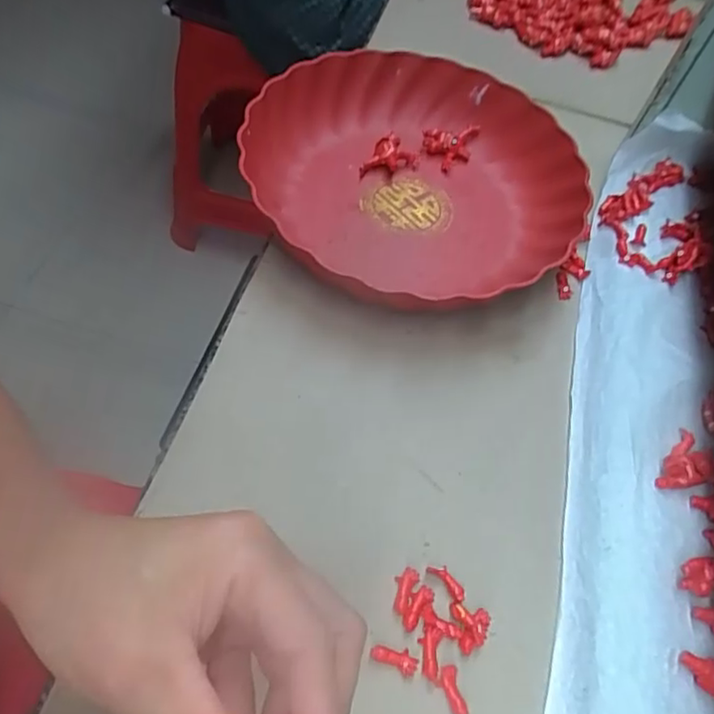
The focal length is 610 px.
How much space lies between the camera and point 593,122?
53.7 centimetres

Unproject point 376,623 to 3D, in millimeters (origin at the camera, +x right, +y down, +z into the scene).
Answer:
(10, 133, 305)

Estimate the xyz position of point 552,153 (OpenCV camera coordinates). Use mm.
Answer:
(148, -154, 461)

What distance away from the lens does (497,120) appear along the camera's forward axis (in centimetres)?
48.4

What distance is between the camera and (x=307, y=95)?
45.4cm

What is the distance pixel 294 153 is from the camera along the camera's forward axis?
45.8 cm

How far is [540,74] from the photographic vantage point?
581mm

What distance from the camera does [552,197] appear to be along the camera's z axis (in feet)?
1.485

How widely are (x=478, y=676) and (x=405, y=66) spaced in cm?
42.5

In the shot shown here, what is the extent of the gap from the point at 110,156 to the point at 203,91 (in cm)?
53.6

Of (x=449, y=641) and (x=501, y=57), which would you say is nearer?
(x=449, y=641)

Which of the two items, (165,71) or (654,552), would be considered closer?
(654,552)

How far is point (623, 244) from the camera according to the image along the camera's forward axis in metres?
0.443

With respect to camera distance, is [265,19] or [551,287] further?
[265,19]

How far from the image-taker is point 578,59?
0.582 meters

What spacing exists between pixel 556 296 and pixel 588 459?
0.411 feet

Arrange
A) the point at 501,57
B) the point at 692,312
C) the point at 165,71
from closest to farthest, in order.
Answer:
the point at 692,312
the point at 501,57
the point at 165,71

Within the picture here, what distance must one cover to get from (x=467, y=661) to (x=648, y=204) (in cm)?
35.1

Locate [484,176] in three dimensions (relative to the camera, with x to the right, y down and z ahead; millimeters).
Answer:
(102, -145, 490)

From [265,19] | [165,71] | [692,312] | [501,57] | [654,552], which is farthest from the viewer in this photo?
[165,71]

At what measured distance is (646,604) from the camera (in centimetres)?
30.9

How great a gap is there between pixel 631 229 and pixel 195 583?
402 millimetres

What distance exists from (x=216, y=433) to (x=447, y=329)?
0.162 meters
